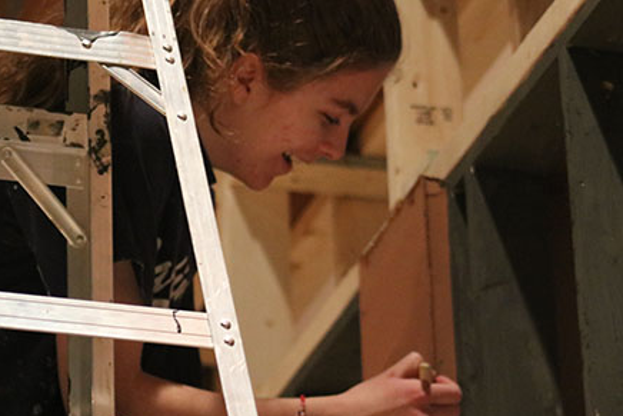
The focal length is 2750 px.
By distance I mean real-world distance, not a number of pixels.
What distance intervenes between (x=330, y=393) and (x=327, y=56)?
6.71 feet

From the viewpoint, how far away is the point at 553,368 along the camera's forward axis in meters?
4.54

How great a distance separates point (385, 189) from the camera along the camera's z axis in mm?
7254

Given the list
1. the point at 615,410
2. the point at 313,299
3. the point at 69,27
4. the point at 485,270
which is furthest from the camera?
the point at 313,299

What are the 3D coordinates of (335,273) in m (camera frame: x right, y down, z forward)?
(0.07, 0.19, 7.82)

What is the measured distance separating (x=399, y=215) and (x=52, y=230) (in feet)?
6.45

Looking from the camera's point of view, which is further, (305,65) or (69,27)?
(305,65)

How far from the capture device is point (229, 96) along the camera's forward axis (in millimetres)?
3939

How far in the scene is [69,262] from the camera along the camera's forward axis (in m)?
2.91

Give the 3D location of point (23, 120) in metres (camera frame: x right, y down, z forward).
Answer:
(-0.30, -0.09, 2.87)

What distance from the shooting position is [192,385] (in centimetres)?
399

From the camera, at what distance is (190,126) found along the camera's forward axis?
273 cm

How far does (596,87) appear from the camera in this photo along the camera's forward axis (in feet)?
13.5

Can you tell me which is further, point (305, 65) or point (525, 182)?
point (525, 182)

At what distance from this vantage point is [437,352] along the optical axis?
469 centimetres

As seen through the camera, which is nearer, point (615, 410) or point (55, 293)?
point (55, 293)

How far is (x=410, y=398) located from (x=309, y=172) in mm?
2939

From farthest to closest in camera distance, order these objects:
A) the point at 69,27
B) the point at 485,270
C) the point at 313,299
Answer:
the point at 313,299 > the point at 485,270 > the point at 69,27

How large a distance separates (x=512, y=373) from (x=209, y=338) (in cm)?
201

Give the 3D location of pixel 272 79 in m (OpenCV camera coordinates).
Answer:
(-0.06, -0.19, 3.97)

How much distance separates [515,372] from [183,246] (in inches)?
39.0

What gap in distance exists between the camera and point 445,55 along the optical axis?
16.9ft

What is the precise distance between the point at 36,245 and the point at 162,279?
20.2 inches
